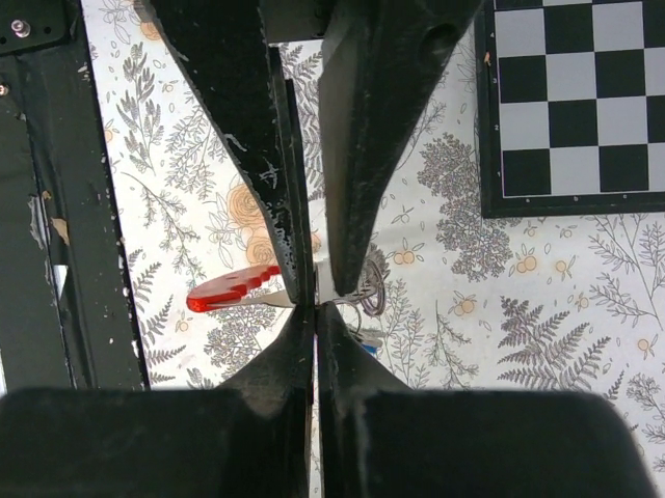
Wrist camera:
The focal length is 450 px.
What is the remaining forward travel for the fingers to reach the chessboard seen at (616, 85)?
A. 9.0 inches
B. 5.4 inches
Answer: A
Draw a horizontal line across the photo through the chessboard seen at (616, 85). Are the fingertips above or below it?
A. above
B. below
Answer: B
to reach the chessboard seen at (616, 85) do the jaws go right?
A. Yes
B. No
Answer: A
